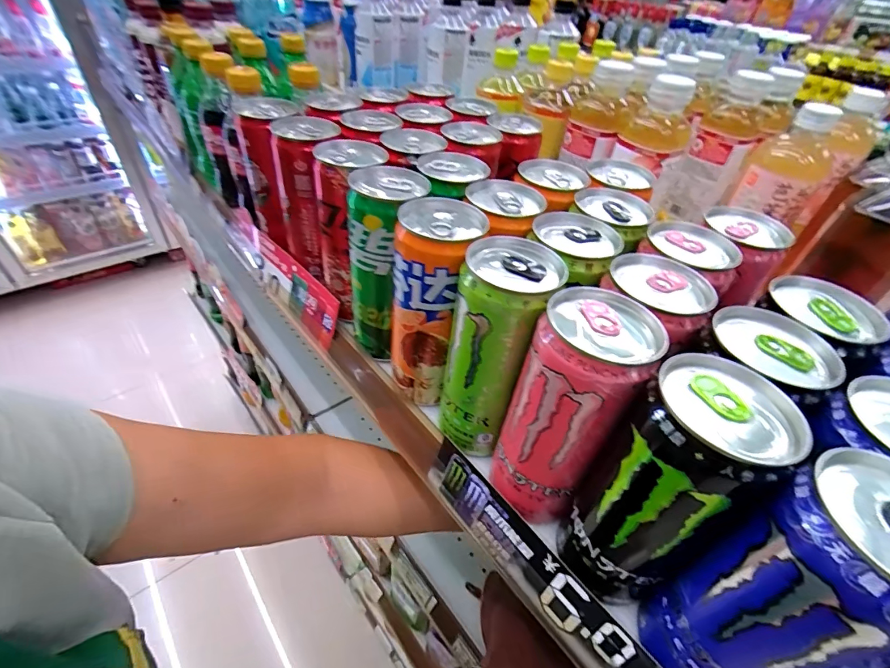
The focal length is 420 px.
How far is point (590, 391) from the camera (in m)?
0.207
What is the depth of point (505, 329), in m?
0.239
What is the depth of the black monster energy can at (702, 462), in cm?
20.2
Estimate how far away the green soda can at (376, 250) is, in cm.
33.0
